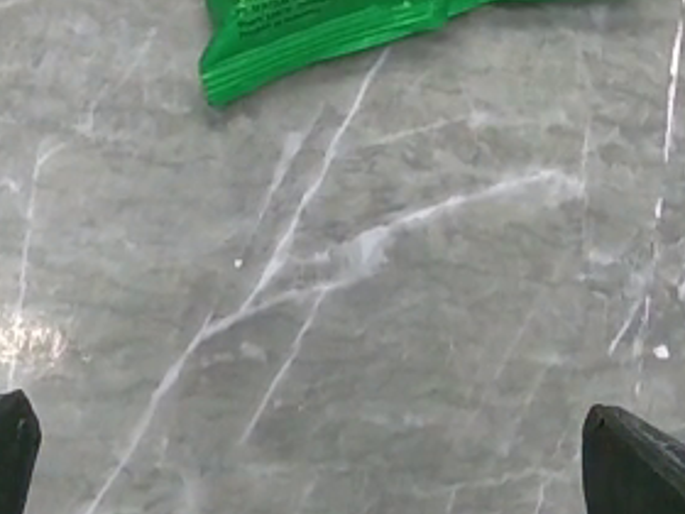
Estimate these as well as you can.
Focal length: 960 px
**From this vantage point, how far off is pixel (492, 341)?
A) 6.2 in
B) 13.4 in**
B

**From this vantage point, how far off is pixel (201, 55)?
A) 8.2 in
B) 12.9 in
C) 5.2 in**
B

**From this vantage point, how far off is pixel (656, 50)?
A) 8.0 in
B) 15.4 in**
B

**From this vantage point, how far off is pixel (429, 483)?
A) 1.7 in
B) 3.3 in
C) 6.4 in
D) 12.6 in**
D

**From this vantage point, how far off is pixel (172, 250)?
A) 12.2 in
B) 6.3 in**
A

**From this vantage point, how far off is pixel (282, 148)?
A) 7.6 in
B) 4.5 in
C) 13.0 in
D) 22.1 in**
C

